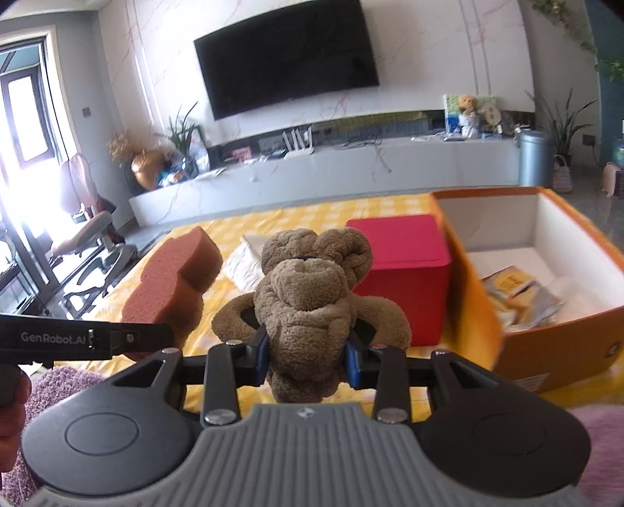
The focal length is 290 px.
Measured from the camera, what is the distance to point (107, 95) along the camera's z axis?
1947 mm

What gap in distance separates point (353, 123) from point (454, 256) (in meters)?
1.847

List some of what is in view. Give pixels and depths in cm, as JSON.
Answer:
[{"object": "orange box", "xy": [545, 343], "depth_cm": 17.3}, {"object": "brown plush toy", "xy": [308, 308], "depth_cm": 12.8}]

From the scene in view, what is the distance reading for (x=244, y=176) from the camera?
6.460 ft

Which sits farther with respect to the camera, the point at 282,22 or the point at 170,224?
the point at 170,224

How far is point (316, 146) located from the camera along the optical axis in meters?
1.956

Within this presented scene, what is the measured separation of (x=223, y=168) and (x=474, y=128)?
1.831 meters

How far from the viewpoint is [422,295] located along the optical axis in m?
0.284

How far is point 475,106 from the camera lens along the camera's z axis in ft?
4.986

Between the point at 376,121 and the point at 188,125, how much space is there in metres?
1.473

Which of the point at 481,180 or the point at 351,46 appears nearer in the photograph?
the point at 351,46

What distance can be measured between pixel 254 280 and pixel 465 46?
206.1 centimetres

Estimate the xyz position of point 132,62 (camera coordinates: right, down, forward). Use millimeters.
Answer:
(-1539, -1762, 1755)

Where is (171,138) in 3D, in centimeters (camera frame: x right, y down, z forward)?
(-110.2, -99.9, 201.1)

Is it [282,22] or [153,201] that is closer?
[282,22]

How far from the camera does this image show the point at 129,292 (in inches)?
23.27

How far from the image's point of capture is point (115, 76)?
1.837 meters

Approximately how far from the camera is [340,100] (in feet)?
5.857
